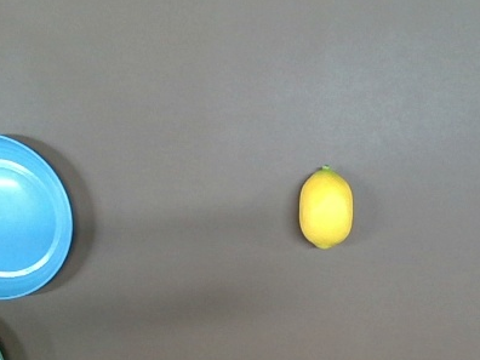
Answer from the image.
Let's figure out how wide the lemon is. -> approx. 2.2 inches
Along whichever side is longest, how long is the lemon? -> approx. 3.6 inches
